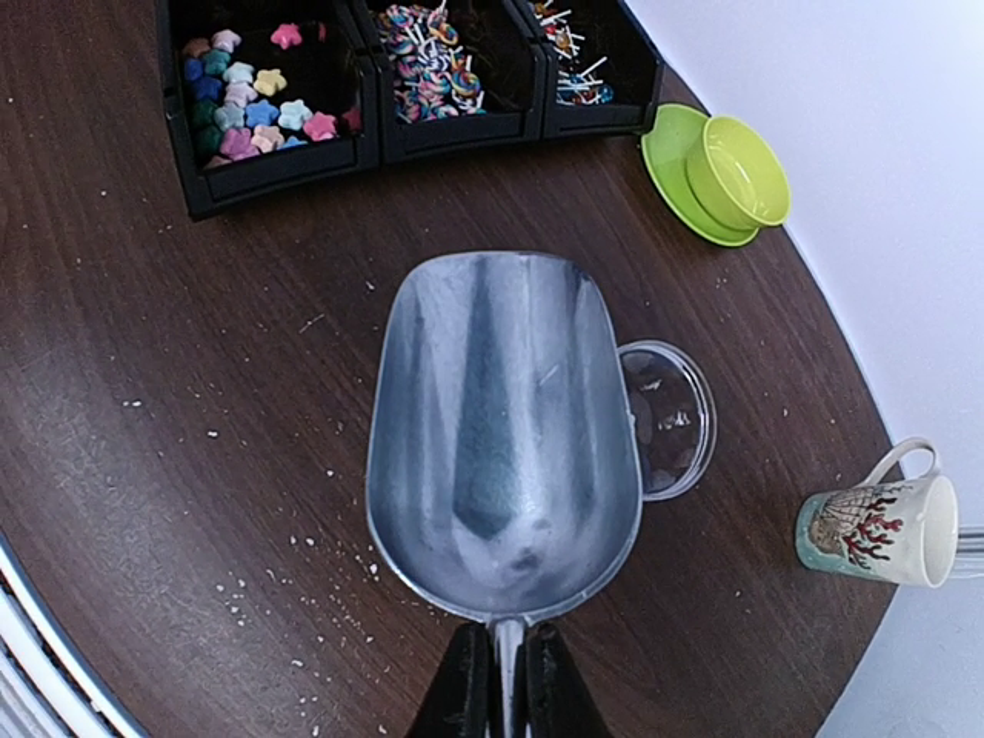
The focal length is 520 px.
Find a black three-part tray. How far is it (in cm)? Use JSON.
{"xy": [340, 69], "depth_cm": 28.6}
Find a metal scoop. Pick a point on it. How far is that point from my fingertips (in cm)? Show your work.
Where the fingertips would meet: pixel (508, 644), depth: about 9.2 cm
Metal scoop: pixel (503, 492), depth: about 10.9 cm
Forward = object depth - fingertip depth = 10.9 - 9.2 = 1.7 cm
Right of the fingertips: about -0.1 cm
Down from the fingertips: about -2.8 cm
Straight-line distance = sqrt(forward^2 + right^2 + down^2) = sqrt(1.7^2 + (-0.1)^2 + (-2.8)^2) = 3.3 cm
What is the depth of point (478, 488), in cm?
10.9
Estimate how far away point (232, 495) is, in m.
0.262
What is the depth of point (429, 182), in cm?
34.8
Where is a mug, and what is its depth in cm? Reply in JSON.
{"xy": [889, 531], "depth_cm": 31.8}
